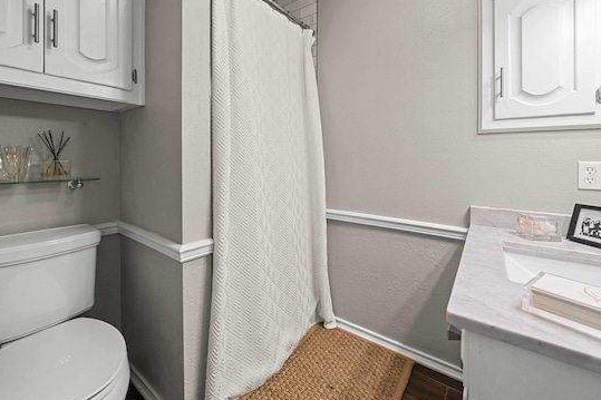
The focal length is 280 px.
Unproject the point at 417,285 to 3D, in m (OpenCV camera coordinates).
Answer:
(0.67, 0.49, 1.61)

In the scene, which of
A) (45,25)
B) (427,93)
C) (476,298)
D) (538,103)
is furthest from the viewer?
(427,93)

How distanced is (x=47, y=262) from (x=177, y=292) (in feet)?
1.85

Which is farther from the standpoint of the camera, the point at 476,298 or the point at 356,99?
the point at 356,99

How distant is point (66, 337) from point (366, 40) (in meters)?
2.10

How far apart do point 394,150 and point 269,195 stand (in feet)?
2.56

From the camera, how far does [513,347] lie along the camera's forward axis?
20.9 inches

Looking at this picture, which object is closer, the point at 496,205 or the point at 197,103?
the point at 197,103

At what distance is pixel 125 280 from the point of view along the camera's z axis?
1.53 m

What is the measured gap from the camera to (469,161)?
1.43 metres

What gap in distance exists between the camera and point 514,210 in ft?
4.35

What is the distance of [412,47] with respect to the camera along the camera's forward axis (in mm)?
1566

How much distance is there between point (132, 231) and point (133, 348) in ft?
2.13

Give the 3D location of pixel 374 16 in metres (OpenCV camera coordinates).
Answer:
(0.43, -1.09, 1.69)

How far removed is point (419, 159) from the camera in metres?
1.57

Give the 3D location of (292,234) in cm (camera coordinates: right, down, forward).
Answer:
(-5, 21, 165)

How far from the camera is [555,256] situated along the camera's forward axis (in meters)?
1.02

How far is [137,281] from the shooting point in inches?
55.9

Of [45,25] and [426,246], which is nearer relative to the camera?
[45,25]

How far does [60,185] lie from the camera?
1383 mm

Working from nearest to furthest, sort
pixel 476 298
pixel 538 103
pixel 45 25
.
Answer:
pixel 476 298 < pixel 45 25 < pixel 538 103

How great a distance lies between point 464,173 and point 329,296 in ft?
3.69

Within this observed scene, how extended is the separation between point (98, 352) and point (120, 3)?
1.44 meters
